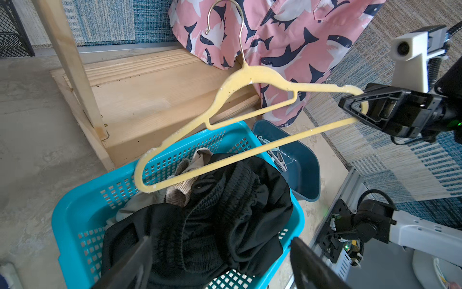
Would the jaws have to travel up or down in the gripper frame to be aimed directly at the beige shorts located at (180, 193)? Down.
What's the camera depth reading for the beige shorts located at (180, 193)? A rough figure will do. Around 10in.
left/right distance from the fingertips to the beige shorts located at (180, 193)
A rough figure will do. Left by 3in.
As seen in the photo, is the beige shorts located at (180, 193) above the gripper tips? Yes.
